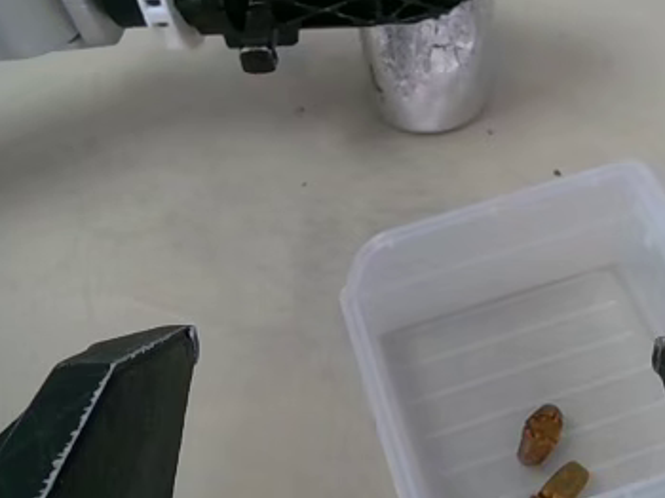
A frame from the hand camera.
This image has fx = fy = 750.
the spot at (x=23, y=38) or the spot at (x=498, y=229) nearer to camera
the spot at (x=498, y=229)
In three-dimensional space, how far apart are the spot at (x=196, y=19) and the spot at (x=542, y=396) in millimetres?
173 mm
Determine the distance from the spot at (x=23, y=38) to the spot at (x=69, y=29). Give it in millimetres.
16 mm
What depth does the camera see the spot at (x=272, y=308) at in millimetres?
275 mm
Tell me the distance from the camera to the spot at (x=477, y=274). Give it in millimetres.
258 mm
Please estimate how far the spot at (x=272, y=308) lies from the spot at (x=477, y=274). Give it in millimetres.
75 mm
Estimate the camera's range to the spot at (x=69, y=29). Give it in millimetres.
285 mm
